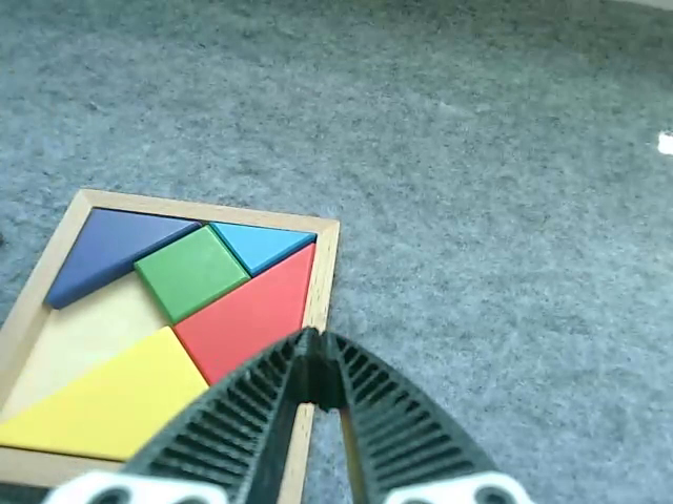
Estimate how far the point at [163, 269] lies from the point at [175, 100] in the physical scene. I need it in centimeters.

12.1 cm

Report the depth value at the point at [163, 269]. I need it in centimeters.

19.4 cm

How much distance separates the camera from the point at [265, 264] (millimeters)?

199 mm

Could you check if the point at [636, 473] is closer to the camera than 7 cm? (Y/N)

N

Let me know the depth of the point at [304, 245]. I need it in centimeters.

20.7 cm

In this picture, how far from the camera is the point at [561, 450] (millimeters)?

173 mm

